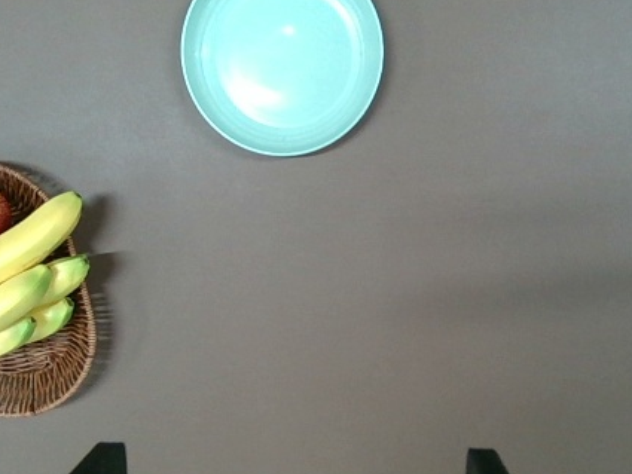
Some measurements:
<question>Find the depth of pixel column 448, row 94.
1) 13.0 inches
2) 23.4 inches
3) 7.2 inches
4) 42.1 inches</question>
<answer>2) 23.4 inches</answer>
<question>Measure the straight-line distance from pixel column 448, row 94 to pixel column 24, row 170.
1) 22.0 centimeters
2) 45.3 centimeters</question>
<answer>2) 45.3 centimeters</answer>
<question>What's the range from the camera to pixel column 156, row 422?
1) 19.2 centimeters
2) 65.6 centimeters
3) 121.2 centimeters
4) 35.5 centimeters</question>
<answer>2) 65.6 centimeters</answer>
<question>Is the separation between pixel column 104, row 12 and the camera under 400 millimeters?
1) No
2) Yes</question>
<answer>1) No</answer>
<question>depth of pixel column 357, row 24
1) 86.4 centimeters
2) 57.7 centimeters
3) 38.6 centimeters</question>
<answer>2) 57.7 centimeters</answer>
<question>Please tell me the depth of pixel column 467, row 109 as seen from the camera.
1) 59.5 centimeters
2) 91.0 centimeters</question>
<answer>1) 59.5 centimeters</answer>
